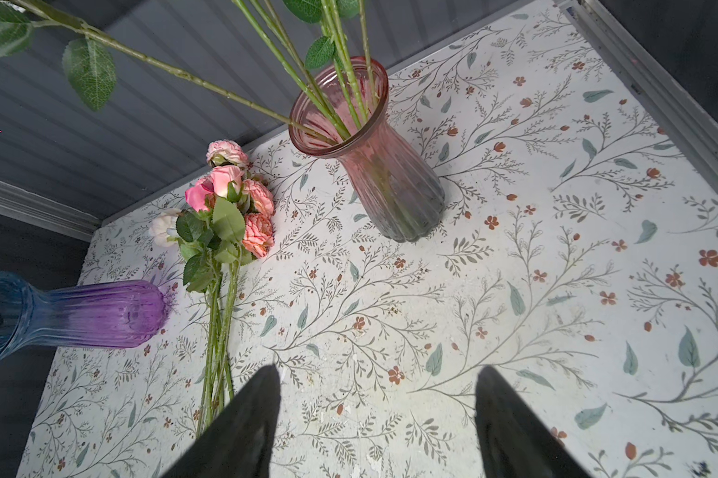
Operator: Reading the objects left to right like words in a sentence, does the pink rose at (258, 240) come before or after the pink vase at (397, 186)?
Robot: before
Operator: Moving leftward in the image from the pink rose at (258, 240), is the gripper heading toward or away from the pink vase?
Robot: away from
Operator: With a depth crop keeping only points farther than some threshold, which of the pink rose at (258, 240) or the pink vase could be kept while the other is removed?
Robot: the pink rose
